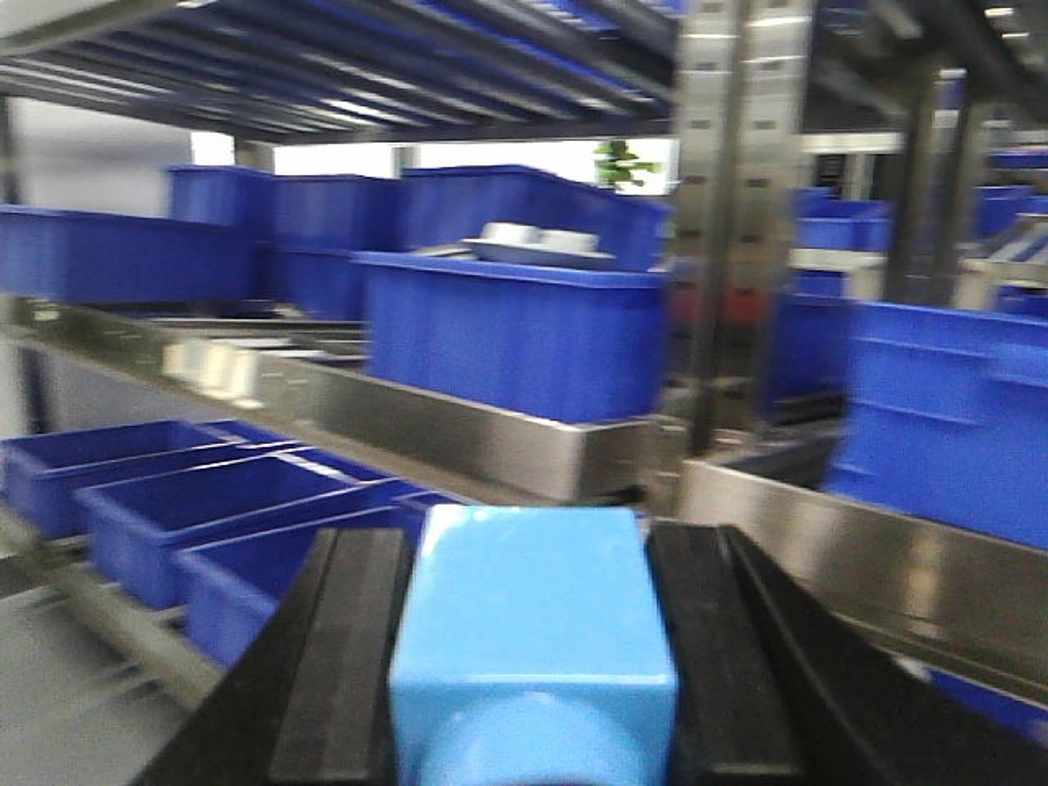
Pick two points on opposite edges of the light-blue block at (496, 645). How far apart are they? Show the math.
True span ≈ 3.0 cm
Edge pixels: (397, 645), (668, 645)
Span in the image = 668 - 397 = 271 px
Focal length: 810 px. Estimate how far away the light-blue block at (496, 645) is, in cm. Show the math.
Distance from the camera = focal length · true span / span in the image = 810 · 3.0 / 271 = 9.0 cm
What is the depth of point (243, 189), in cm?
195.9
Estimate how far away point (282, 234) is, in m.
1.90
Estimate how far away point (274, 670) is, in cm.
8.7
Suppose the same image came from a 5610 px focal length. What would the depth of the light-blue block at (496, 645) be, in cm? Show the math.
Distance from the camera = focal length · true span / span in the image = 5610 · 3.0 / 271 = 62.1 cm
